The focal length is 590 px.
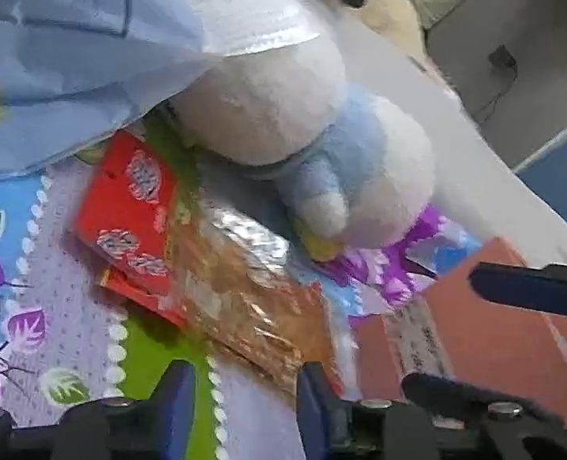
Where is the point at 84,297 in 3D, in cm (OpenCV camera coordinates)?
(-7.6, 2.6, 21.7)

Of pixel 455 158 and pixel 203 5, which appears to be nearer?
pixel 203 5

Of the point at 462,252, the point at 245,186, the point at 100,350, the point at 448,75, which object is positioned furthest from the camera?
the point at 448,75

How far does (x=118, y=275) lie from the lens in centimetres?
23.0

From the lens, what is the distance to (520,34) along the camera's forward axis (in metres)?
2.132

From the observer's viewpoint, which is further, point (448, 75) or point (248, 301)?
point (448, 75)

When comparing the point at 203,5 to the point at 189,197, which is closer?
the point at 203,5

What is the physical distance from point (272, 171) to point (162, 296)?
0.136 meters

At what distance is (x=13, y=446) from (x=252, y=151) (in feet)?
0.822

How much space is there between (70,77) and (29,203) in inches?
2.37

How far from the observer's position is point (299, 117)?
32.0 centimetres

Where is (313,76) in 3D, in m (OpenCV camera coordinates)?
(0.016, -0.083, 0.314)

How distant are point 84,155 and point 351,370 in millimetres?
186

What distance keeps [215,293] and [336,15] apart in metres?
0.658

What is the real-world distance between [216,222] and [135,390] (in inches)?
5.19

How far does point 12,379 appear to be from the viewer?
0.564 ft

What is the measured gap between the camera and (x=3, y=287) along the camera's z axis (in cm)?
18.9

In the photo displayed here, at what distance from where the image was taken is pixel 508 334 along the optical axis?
288 millimetres

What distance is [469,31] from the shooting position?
6.863 ft

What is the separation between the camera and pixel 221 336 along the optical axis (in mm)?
259

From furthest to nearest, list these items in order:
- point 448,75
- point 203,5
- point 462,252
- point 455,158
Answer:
point 448,75, point 455,158, point 462,252, point 203,5

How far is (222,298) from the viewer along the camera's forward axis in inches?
10.80

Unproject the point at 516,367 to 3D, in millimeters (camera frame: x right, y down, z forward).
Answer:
(117, 68, 275)
